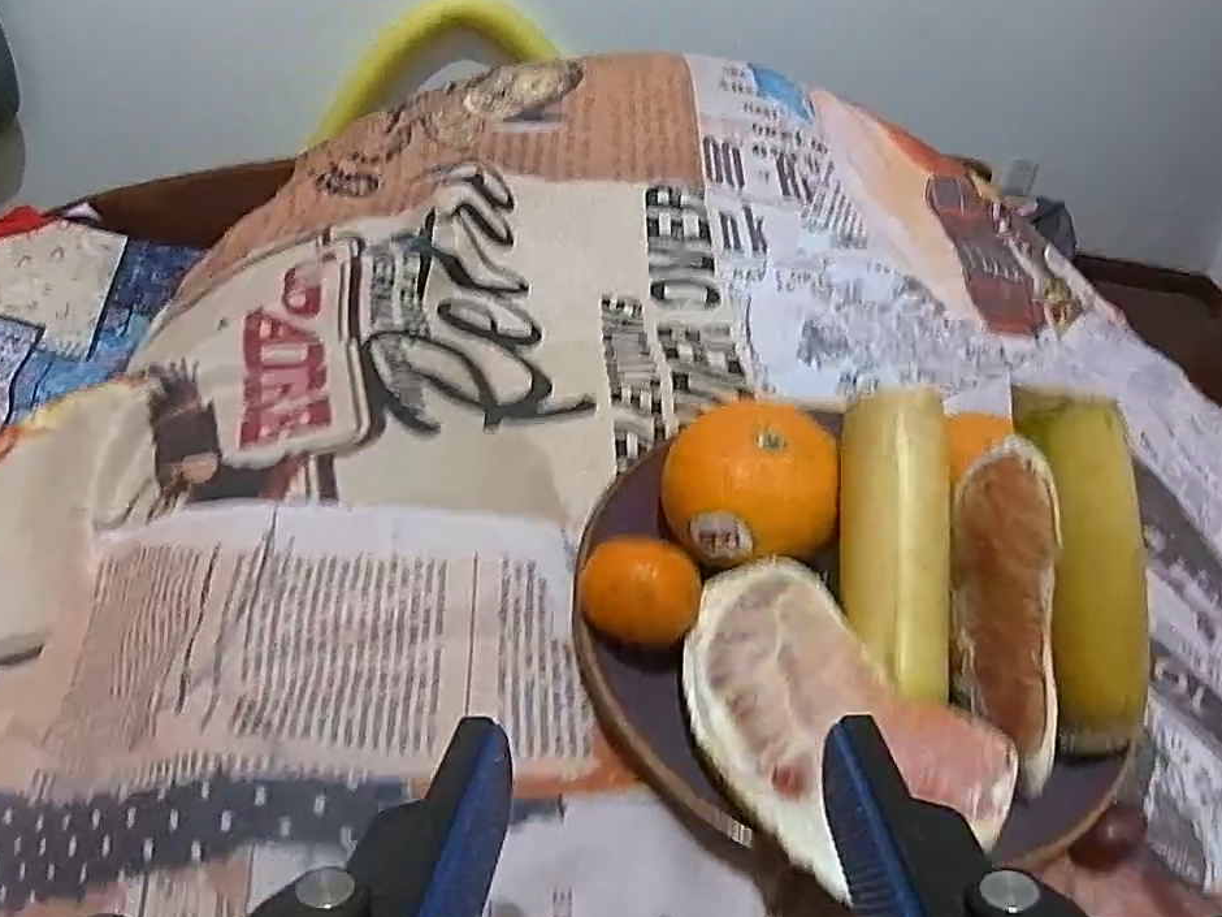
From the camera's view, does the newsprint-patterned cloth at x=215, y=609 sit to the right or to the left of the dark round plate at x=637, y=725?

left

Would the small mandarin be narrow enough to fit between fingers spread 15 mm apart? Write 1 for yes and 0 for no.

0

Relative to the newsprint-patterned cloth at x=215, y=609, tell me if the small mandarin is right or left in the image.

right

